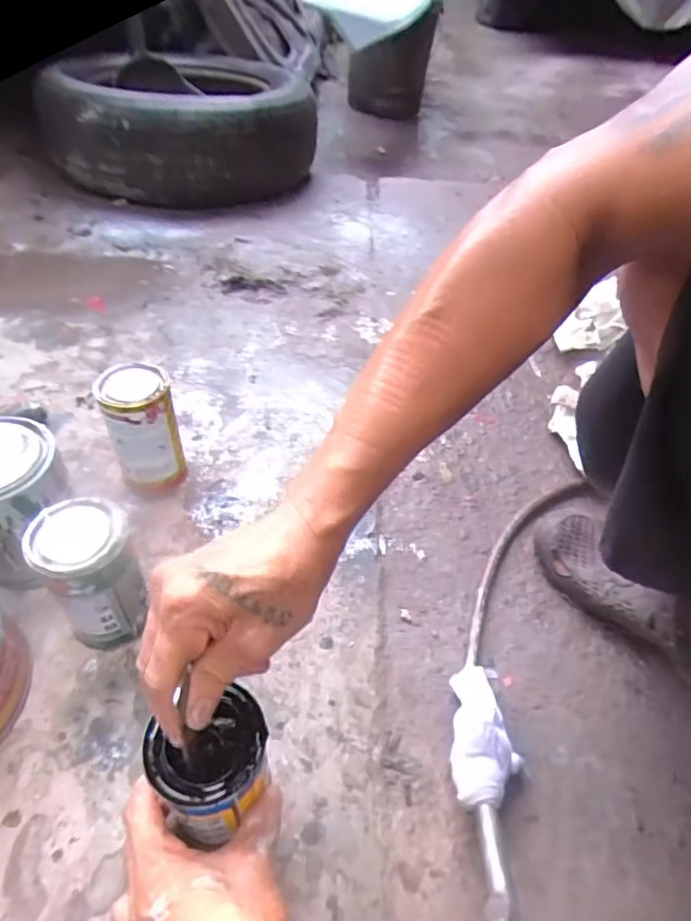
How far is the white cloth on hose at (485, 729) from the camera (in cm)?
46.5
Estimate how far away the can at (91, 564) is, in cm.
47.3
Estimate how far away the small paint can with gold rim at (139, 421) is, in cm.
59.5
